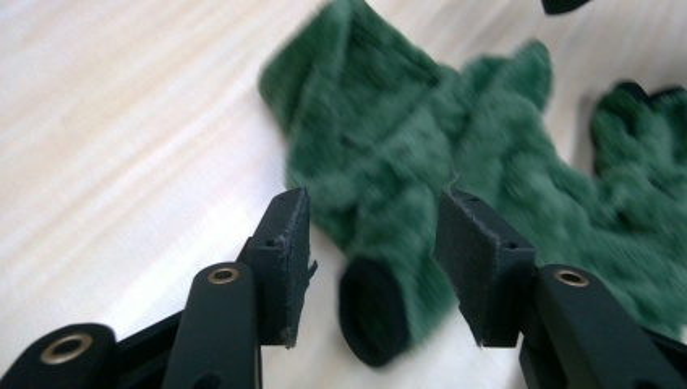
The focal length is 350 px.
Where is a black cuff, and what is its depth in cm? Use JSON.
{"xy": [373, 312], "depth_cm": 12.9}
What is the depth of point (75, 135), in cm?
20.1
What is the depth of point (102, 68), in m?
0.22
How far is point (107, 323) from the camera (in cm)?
16.3
